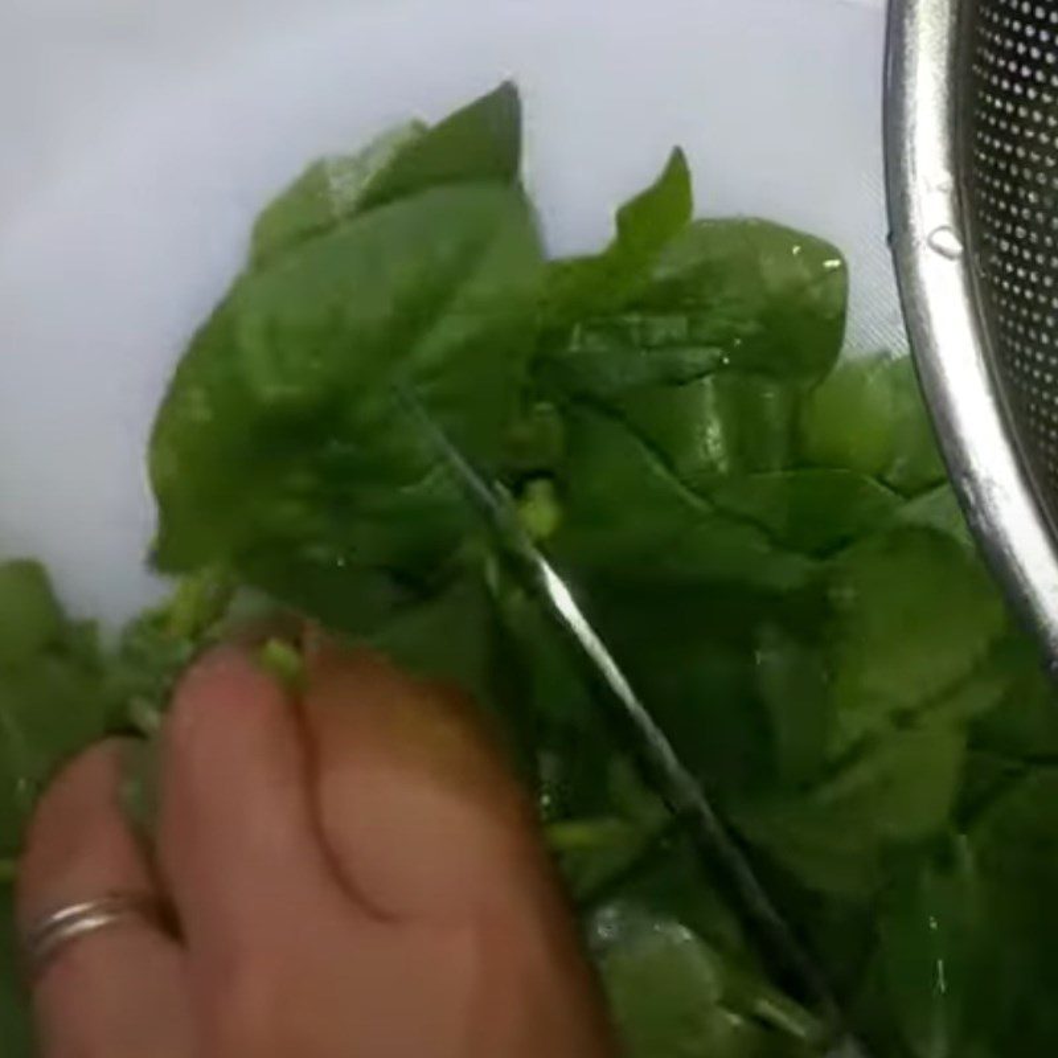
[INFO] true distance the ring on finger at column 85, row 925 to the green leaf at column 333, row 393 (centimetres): 8.3
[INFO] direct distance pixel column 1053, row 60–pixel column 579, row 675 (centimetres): 11.3
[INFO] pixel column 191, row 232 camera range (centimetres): 57.9
